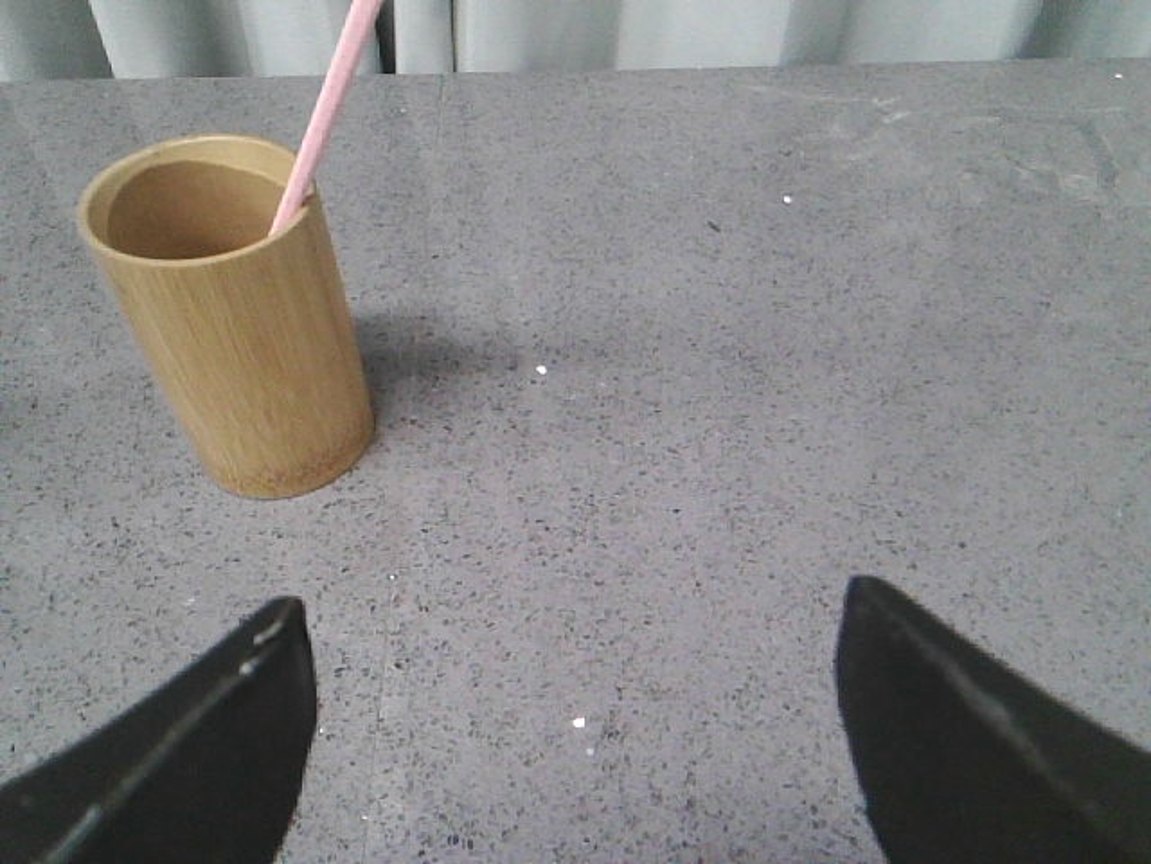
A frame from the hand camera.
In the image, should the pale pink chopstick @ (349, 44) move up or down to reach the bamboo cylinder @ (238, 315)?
down
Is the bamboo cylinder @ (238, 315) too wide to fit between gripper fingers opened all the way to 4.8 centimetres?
Yep.
